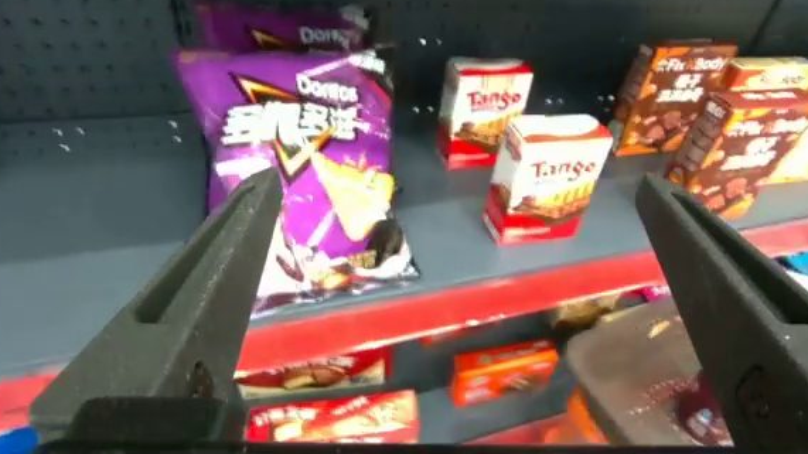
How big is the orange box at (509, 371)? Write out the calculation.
Real size ~ 18.2 cm
Endpoints: (453, 381), (555, 363)
Apparent size = sqrt((555 - 453)**2 + (381 - 363)**2) = 104 px
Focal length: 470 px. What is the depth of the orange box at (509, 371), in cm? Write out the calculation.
Depth = focal length * real size / apparent size = 470 * 18.2 / 104 = 82.2 cm
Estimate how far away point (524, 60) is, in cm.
65.8
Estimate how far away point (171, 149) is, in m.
0.573
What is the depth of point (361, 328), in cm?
43.9
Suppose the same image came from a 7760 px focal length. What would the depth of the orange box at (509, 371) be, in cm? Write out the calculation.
Depth = focal length * real size / apparent size = 7760 * 18.2 / 104 = 1358.0 cm
